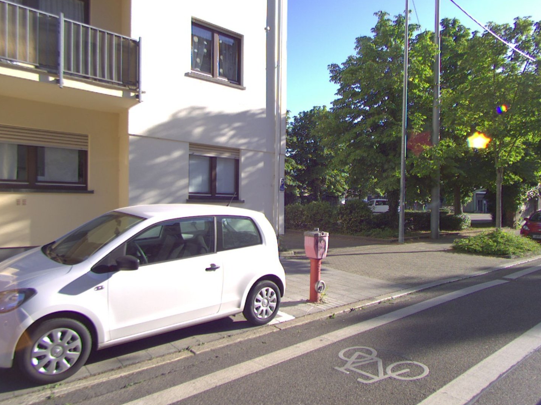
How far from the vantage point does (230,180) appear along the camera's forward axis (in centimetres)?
939

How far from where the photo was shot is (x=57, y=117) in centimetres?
711

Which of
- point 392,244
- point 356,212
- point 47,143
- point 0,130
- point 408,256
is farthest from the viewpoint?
point 356,212

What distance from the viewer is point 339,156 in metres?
15.0

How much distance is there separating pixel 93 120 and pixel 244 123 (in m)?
3.48

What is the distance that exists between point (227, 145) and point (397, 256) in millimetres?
5615

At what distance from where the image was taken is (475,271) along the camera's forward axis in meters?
9.12

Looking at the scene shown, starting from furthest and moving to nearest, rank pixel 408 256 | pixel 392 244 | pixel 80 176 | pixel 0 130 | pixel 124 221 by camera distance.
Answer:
pixel 392 244 > pixel 408 256 > pixel 80 176 > pixel 0 130 > pixel 124 221

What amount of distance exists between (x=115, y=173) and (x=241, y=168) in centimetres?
299

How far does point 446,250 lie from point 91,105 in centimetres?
1071

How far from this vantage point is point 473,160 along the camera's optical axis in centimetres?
2221

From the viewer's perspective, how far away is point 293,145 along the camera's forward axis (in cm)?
3751

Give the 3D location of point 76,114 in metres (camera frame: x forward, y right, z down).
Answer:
(7.34, -3.84, -1.68)

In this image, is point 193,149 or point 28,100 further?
point 193,149

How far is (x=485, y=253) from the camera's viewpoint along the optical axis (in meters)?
12.0

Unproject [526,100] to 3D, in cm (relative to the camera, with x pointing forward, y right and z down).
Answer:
(1191, 791, -303)

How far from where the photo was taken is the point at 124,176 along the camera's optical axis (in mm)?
7658

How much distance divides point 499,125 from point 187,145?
9.95 meters

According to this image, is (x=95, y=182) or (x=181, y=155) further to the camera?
(x=181, y=155)

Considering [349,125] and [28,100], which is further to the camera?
[349,125]

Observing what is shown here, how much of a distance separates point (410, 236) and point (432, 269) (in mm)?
5839

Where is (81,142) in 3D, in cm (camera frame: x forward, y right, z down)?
(749, -383, -117)

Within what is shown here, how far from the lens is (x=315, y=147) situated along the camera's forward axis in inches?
1594
